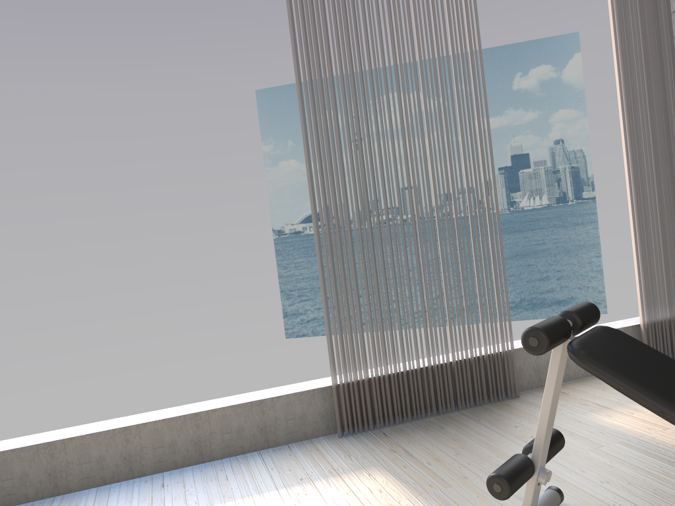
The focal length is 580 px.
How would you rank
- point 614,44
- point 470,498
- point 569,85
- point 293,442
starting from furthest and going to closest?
point 569,85 > point 614,44 > point 293,442 > point 470,498

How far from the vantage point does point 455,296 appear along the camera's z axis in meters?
3.25

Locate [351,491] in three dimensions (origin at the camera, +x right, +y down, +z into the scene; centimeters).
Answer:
(6, 99, 242)

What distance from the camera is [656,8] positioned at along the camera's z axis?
3672 millimetres

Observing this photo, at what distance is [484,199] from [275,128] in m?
12.6

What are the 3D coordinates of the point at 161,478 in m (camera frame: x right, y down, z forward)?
(-0.84, 1.08, 2.80)

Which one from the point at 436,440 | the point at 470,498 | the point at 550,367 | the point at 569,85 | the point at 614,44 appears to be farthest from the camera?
the point at 569,85

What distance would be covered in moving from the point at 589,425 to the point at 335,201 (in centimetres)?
167

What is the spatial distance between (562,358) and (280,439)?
5.67 feet

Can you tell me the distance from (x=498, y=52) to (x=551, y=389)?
32.2 m

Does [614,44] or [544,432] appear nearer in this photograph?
[544,432]

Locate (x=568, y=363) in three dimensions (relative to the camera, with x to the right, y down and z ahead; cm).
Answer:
(141, 67, 357)

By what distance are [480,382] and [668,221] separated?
1.61 metres

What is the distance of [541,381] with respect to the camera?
351cm

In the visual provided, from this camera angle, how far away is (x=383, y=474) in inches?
100

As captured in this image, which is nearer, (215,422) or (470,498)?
(470,498)

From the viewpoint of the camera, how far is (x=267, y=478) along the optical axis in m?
2.65

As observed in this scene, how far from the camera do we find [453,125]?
3175 centimetres

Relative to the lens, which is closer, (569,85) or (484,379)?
(484,379)

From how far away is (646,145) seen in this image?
3.64 metres

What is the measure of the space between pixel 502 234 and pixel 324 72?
29882 millimetres

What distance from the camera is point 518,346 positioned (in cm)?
350

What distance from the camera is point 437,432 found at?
2974 mm
